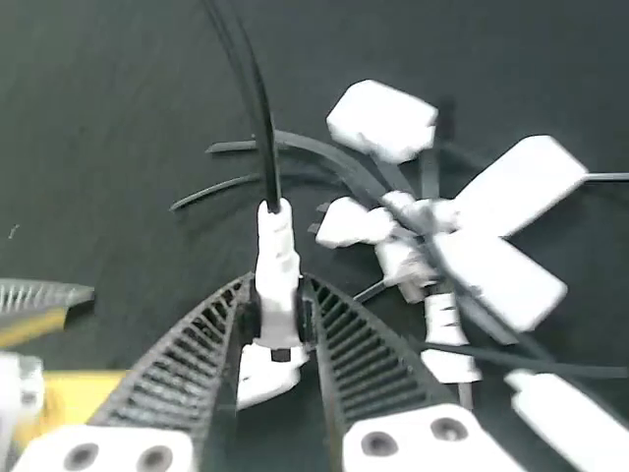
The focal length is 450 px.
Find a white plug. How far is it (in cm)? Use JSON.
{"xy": [278, 260], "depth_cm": 12.5}
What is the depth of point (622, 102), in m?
0.240
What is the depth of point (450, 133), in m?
0.258
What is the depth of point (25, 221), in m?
0.312
